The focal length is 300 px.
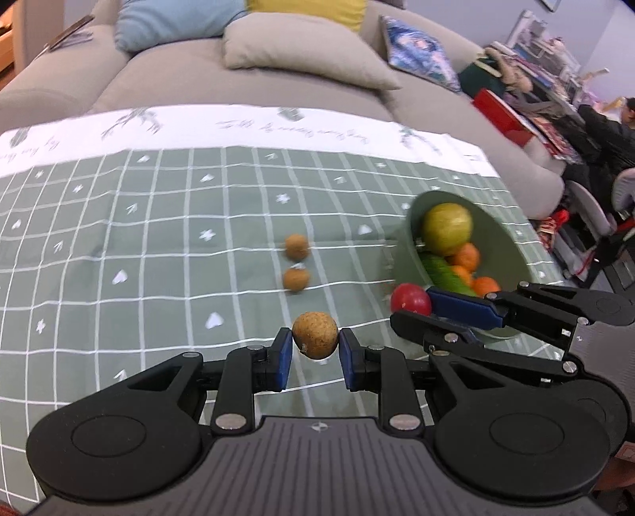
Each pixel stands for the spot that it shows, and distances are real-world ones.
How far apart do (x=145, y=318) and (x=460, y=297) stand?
258 mm

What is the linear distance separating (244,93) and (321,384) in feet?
1.793

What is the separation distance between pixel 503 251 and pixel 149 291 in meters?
0.428

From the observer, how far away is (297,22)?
635 mm

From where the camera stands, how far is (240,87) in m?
0.526

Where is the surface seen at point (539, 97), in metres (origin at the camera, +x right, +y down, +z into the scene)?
(1.299, -0.977, 1.154)

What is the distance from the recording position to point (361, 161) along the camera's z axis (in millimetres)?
471

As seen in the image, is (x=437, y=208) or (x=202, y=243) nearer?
(x=202, y=243)

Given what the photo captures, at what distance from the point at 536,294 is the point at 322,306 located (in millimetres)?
201

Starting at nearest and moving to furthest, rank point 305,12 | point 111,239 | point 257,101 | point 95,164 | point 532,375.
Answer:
point 532,375 → point 111,239 → point 95,164 → point 257,101 → point 305,12

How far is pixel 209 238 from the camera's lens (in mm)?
305

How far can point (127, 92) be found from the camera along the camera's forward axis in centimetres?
44.9

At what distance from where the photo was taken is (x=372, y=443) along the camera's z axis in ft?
0.176

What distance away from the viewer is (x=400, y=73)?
87.1 cm

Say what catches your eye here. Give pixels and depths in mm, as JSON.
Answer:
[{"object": "green bowl", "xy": [507, 254], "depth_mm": 341}, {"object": "green checked cloth", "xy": [158, 278], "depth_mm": 262}]

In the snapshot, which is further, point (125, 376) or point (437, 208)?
point (437, 208)

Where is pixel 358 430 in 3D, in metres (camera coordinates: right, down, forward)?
(0.009, 0.037, 0.058)

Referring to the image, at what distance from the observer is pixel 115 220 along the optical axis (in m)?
0.281
